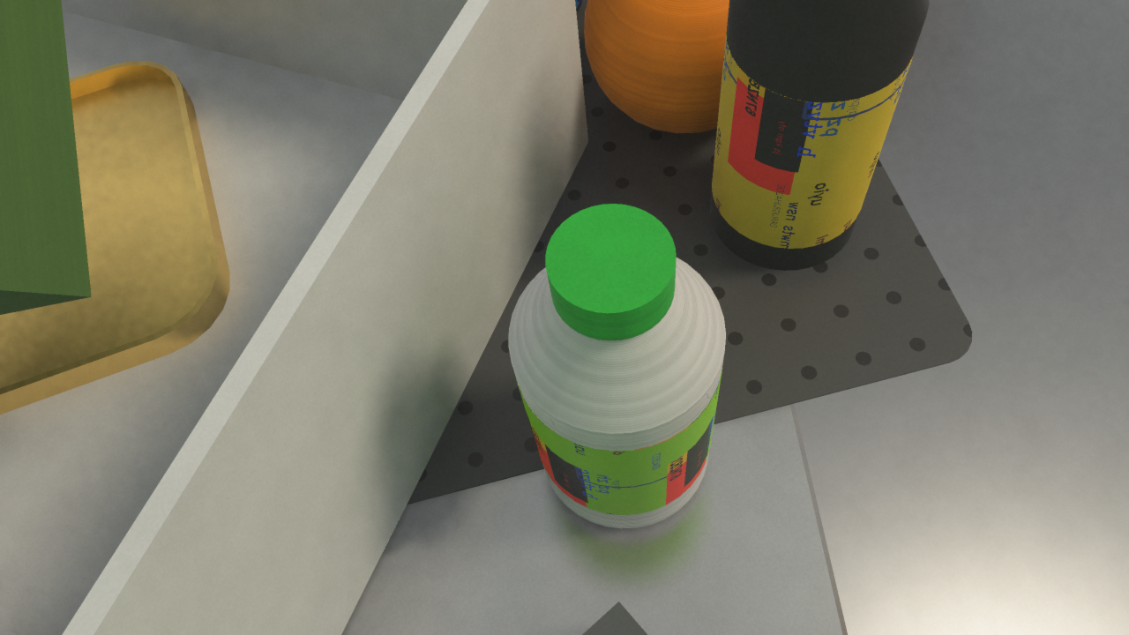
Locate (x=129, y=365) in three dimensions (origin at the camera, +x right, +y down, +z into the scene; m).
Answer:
(-0.164, 0.018, 0.334)

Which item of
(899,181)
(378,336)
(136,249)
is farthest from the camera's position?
(899,181)

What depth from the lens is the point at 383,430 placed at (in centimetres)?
26.6

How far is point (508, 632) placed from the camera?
0.918 ft

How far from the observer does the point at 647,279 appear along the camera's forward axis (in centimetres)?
19.9

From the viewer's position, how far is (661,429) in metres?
0.223

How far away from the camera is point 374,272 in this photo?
0.760 feet

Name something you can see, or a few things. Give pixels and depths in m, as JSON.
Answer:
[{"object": "bottle", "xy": [619, 367], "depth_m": 0.212}]

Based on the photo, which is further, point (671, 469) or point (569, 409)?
point (671, 469)

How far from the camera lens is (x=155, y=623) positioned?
0.614ft

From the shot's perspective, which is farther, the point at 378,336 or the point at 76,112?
the point at 76,112

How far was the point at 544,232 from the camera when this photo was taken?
0.353m

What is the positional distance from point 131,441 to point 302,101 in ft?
0.542

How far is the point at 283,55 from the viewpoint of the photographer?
398mm

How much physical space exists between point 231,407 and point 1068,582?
118.0cm

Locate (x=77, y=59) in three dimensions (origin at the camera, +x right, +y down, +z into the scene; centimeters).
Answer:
(-23.3, -12.3, 42.3)

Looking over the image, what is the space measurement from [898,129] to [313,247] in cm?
142.5

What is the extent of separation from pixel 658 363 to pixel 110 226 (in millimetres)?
265
